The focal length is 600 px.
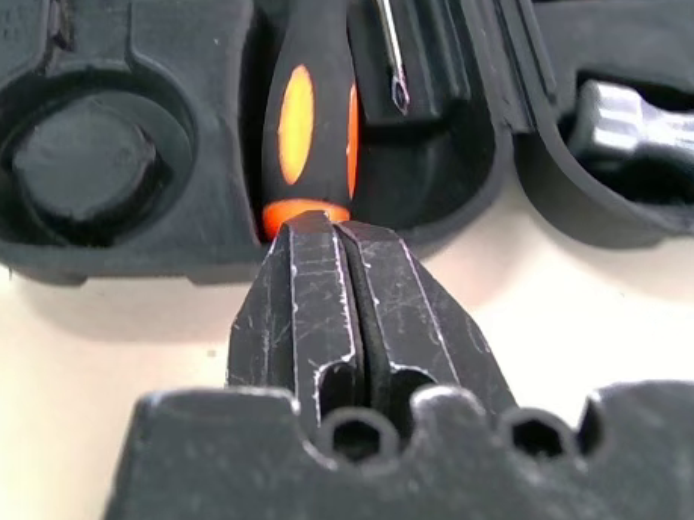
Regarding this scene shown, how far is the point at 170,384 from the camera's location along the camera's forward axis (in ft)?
0.488

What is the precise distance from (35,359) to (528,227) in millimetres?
137

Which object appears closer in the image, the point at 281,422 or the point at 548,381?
the point at 281,422

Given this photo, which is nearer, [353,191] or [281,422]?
[281,422]

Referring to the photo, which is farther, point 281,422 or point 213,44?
point 213,44

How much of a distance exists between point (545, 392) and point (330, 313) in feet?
0.354

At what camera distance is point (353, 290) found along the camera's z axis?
2.97 inches

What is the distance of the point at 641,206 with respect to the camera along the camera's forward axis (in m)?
0.150

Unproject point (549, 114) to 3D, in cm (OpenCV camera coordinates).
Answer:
(5.1, -3.7, 15.5)

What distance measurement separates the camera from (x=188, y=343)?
0.501 feet

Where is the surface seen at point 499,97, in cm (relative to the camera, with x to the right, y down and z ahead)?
(3.9, -4.2, 15.4)

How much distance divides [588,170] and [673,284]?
1.67 inches

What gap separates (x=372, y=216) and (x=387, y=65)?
0.145 ft

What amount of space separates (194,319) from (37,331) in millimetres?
40

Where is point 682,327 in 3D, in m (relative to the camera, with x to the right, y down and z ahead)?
(0.090, 0.018, 0.171)

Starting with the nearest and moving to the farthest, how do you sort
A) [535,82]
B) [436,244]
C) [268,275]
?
[268,275] → [436,244] → [535,82]

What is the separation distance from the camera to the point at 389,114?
164mm

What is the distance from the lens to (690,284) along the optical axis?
0.576 feet

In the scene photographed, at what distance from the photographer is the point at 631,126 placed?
160mm

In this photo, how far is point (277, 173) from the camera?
0.143 meters

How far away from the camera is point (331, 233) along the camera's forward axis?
8.2cm

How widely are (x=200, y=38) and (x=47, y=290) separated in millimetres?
79

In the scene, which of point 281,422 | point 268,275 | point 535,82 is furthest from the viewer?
point 535,82
